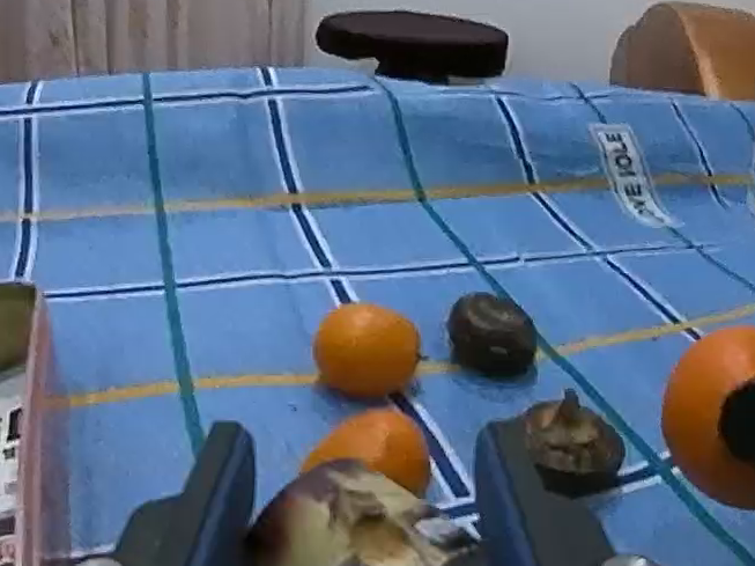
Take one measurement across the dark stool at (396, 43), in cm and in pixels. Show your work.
Physical span: about 58.2 cm
Edge pixels: (317, 33), (505, 58)
Apparent span = sqrt((505 - 317)^2 + (58 - 33)^2) = 190 px
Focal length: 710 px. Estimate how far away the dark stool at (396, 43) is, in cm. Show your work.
Depth = focal length * physical span / apparent span = 710 * 58.2 / 190 = 217.5 cm
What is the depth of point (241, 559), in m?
0.11
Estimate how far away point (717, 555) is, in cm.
19.7
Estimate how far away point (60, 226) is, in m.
0.36
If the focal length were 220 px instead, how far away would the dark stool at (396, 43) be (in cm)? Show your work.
Depth = focal length * physical span / apparent span = 220 * 58.2 / 190 = 67.4 cm
